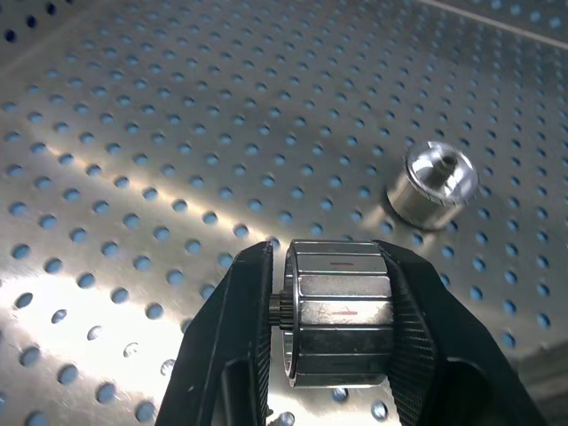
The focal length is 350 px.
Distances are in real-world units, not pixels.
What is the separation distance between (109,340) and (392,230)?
135 millimetres

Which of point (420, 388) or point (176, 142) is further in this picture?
point (176, 142)

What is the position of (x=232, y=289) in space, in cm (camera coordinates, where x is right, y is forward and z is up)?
(-1.0, 7.3, -1.6)

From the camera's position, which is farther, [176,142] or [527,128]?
[527,128]

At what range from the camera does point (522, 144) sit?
222mm

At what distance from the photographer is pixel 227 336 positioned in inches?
2.44

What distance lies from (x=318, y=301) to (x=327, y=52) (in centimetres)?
21.7

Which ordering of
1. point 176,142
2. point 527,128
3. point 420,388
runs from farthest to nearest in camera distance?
point 527,128 → point 176,142 → point 420,388

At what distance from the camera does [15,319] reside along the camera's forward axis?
13.3cm

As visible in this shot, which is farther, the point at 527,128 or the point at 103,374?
the point at 527,128

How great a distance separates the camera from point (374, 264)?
0.083 metres

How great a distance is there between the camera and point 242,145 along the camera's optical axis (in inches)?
7.53

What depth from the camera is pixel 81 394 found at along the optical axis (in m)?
0.123

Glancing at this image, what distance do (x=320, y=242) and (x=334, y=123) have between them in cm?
13.7

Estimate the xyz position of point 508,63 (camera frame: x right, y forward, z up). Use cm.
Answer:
(17.7, 26.9, 11.6)

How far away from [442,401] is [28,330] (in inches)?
5.64

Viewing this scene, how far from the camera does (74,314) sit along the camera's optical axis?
136mm

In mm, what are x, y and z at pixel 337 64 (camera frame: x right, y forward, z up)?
(39, 241, 103)

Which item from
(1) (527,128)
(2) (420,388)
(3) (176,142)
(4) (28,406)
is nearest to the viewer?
(2) (420,388)

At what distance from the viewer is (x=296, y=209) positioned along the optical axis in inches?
6.90

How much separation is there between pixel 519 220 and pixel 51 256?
0.232m

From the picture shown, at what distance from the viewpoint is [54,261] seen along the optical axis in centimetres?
14.6

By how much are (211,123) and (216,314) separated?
5.87 inches
